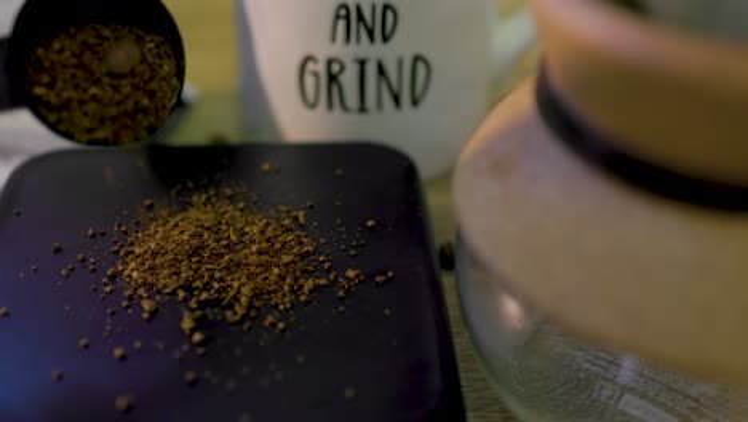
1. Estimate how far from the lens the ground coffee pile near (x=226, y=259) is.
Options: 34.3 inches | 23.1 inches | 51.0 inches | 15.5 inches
15.5 inches
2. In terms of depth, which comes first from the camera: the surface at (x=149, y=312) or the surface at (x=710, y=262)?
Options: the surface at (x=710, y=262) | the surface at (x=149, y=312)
the surface at (x=710, y=262)
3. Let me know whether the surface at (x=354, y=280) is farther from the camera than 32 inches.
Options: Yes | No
No
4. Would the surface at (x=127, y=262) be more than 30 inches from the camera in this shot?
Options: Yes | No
No
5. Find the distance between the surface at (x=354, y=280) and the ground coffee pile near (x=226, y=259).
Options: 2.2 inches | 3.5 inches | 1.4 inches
1.4 inches
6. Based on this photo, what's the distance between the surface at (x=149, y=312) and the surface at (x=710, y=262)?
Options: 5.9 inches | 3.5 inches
5.9 inches
